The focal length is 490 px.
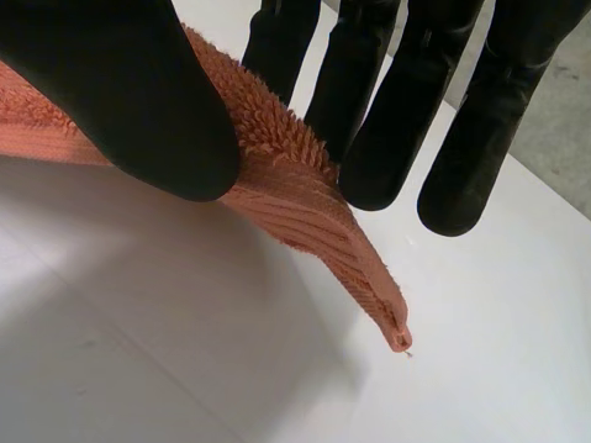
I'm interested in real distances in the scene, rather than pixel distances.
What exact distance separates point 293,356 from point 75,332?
0.078 metres

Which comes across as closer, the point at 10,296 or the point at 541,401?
the point at 10,296

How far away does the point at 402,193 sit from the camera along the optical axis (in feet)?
1.117

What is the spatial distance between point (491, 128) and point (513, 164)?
49.8 centimetres

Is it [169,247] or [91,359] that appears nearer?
[91,359]

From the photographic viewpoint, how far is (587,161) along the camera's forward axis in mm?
569

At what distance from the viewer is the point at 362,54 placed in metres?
0.142

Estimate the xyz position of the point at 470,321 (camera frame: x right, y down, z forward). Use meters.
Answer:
(0.098, 0.056, 0.271)

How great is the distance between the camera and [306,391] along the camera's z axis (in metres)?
0.178

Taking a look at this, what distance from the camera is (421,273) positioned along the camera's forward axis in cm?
27.7

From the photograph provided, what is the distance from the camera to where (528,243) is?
0.407 metres

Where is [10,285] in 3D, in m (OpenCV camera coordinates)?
(-0.085, 0.019, 0.144)

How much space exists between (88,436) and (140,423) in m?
0.014

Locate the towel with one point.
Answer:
(315, 226)

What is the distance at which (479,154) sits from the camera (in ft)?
0.391

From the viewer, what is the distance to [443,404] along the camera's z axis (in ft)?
0.697

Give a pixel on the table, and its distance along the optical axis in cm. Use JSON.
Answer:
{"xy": [94, 397], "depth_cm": 13.6}

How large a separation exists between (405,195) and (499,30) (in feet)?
0.754

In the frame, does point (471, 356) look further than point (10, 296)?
Yes
